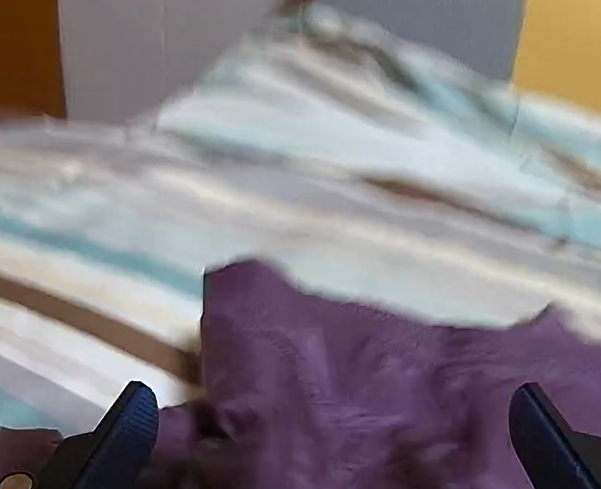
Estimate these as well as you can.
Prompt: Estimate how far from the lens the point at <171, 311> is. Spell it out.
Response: Twenty-five centimetres.

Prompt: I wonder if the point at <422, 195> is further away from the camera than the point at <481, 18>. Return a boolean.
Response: False

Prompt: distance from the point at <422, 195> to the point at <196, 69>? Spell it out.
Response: One hundred ten centimetres.

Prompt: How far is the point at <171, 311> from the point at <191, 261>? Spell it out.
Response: Four centimetres.

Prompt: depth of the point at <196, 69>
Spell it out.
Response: One hundred thirty centimetres.

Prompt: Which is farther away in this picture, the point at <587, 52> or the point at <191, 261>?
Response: The point at <587, 52>.

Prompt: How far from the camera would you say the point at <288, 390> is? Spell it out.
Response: Seventeen centimetres.

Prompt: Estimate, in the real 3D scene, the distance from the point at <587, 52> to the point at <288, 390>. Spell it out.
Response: Eighty-four centimetres.

